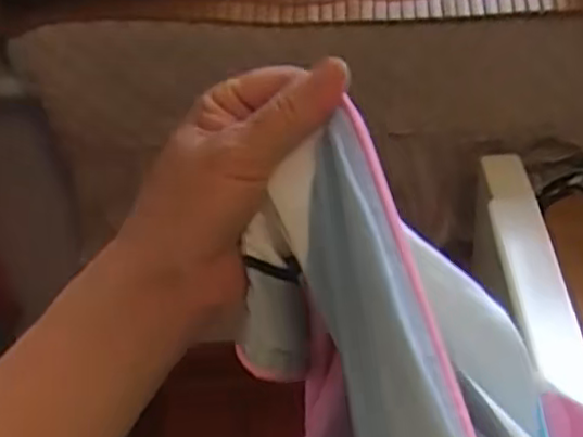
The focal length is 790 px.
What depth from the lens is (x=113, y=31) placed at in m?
0.95

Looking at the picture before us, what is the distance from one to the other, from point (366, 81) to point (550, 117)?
23.5cm

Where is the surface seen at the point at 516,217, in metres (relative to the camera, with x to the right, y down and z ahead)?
(0.257, -0.001, 0.896)

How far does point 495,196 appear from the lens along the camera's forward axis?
2.981ft

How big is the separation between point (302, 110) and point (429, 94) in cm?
65.0

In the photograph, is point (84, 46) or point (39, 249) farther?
point (39, 249)

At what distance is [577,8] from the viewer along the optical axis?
897 mm

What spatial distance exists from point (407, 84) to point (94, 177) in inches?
16.90

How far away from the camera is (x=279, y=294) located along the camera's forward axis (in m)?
0.35

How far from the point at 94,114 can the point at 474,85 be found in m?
0.47

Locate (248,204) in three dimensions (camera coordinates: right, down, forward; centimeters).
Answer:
(-1.8, -0.6, 32.9)

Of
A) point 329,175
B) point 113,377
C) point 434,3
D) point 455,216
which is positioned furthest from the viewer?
point 455,216

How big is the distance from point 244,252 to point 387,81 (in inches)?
24.83

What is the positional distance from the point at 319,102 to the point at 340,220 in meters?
0.05

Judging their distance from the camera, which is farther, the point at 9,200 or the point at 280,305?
the point at 9,200

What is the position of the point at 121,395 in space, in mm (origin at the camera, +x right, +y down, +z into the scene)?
(-77, 80, 358)

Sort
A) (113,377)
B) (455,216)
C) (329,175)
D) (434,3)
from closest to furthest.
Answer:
(329,175)
(113,377)
(434,3)
(455,216)

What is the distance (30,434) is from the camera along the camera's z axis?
361 mm

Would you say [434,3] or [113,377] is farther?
[434,3]

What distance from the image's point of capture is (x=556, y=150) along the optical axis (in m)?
1.00

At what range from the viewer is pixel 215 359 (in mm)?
1134

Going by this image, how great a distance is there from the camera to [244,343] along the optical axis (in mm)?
368

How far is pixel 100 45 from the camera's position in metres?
0.95
